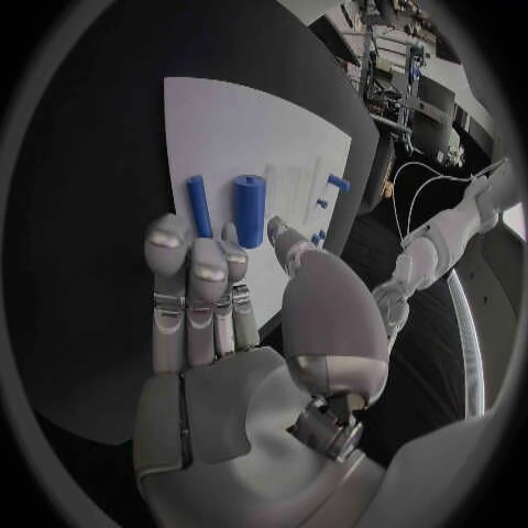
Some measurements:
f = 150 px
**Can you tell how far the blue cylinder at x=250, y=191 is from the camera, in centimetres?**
Approximately 13.2 centimetres.

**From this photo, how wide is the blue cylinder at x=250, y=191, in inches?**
My estimate is 1.2 inches.

